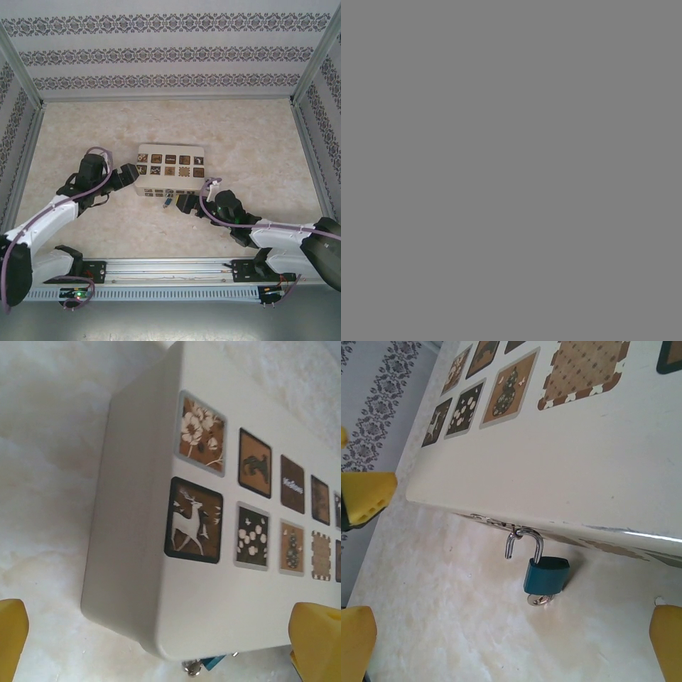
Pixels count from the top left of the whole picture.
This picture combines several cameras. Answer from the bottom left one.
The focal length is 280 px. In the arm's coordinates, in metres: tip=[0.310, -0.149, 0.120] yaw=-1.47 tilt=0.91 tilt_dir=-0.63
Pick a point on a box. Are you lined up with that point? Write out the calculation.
Box: at (146, 518)
Spot straight below the gripper: (45, 589)
Error right in the image ~ 0.024 m
Error up in the image ~ 0.040 m
Image right, in the arm's axes = (cos(yaw), sin(yaw)) = (cos(-1.47), sin(-1.47)) = (0.101, -0.995)
Image up, in the arm's axes = (-sin(yaw), cos(yaw)) = (0.995, 0.101)
Move = error right * image right + error up * image up = 0.024 * (0.101, -0.995) + 0.040 * (0.995, 0.101) = (0.042, -0.020) m
Target = tip + move = (0.310, -0.149) + (0.042, -0.020) = (0.352, -0.169) m
Length of the move = sqrt(0.042**2 + (-0.020)**2) = 0.047 m
Lined up (within 0.02 m)? 0.047 >= 0.02, so no
